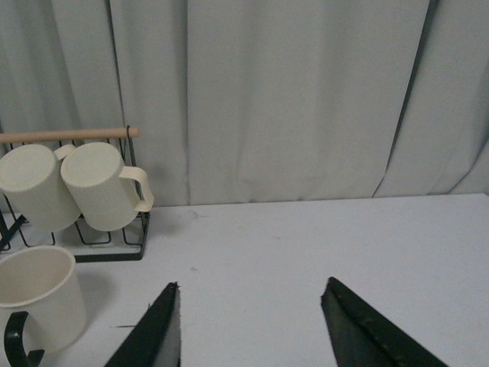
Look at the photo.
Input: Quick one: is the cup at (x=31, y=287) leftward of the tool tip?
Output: Yes.
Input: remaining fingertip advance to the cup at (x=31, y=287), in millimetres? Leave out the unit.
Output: 237
